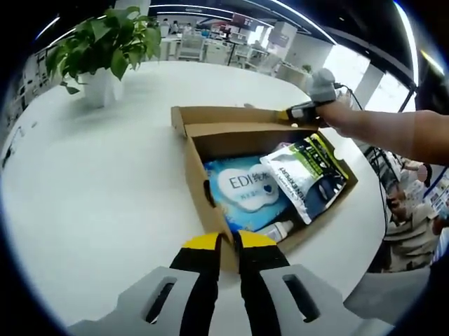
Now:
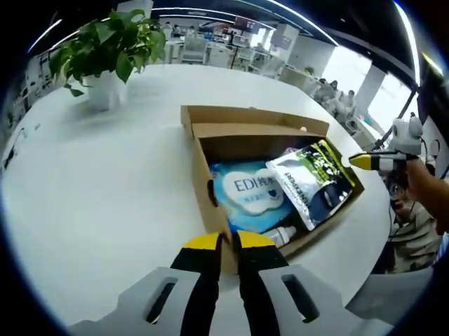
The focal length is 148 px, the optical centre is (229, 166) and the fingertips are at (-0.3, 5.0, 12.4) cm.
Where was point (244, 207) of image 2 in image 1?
[240, 204]
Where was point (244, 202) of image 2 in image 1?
[240, 199]
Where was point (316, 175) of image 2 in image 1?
[310, 169]
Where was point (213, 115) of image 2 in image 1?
[205, 115]
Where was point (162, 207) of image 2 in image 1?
[157, 206]
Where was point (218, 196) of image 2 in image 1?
[214, 195]
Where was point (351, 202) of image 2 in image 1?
[345, 194]
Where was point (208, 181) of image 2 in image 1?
[204, 181]
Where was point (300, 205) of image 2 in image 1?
[296, 199]
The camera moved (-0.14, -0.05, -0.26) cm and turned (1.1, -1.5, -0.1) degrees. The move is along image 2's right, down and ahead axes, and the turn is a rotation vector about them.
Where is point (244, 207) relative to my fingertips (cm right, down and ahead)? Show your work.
In image 1: (240, 204)
Lens distortion: small
Without the rotation = (240, 204) rotated by (-1.1, 1.5, 0.1) degrees = (244, 207)
Shift in x = 244 - 244 = 0 px, too small to triangulate
Depth by eye: about 19.1 cm
Right of the camera = (x - centre x) * depth / focal length = (244 - 229) * 19.1 / 148 = 1.9 cm
Down from the camera = (y - centre y) * depth / focal length = (207 - 166) * 19.1 / 148 = 5.3 cm
From the fingertips = (right, down, depth) - fingertips = (1.9, 5.3, 19.1) - (-0.3, 5.0, 12.4) = (2.2, 0.3, 6.7) cm
Between the fingers? no
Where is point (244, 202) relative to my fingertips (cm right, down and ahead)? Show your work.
In image 1: (240, 199)
Lens distortion: small
Without the rotation = (240, 199) rotated by (-1.1, 1.5, 0.1) degrees = (244, 202)
Shift in x = 244 - 244 = 0 px, too small to triangulate
Depth by eye: about 19.5 cm
Right of the camera = (x - centre x) * depth / focal length = (244 - 229) * 19.5 / 148 = 2.0 cm
Down from the camera = (y - centre y) * depth / focal length = (202 - 166) * 19.5 / 148 = 4.7 cm
From the fingertips = (right, down, depth) - fingertips = (2.0, 4.7, 19.5) - (-0.3, 5.0, 12.4) = (2.3, -0.3, 7.1) cm
Between the fingers? no
